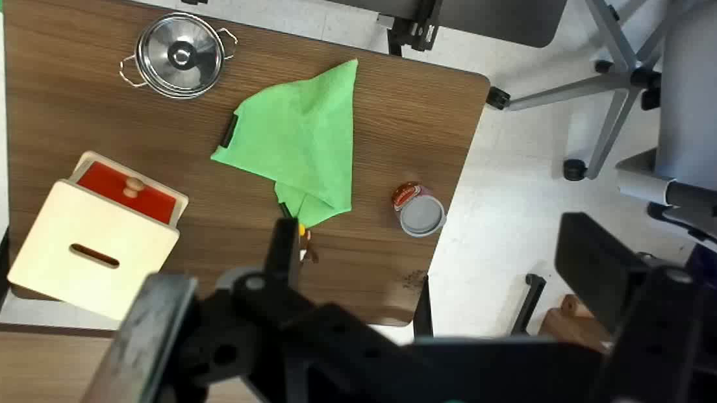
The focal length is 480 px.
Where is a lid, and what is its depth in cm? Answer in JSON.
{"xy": [169, 62], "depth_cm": 56.0}
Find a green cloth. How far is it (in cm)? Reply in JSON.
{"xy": [301, 135], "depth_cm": 62.3}
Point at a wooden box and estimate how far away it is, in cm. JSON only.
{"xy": [97, 239], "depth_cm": 56.2}
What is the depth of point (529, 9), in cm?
57.1
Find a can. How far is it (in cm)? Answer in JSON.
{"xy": [421, 215], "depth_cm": 68.7}
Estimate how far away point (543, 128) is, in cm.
142.9
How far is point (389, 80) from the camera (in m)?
0.633
